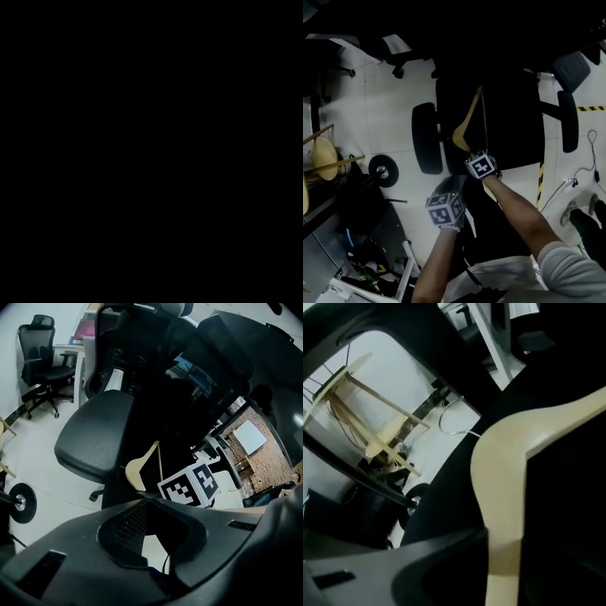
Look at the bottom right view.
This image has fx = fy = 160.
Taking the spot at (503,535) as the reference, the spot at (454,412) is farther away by 122.5 cm.
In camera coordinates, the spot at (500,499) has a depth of 11.1 cm.
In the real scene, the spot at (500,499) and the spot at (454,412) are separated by 127.6 cm, point to point.
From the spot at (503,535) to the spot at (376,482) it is 77.7 cm.
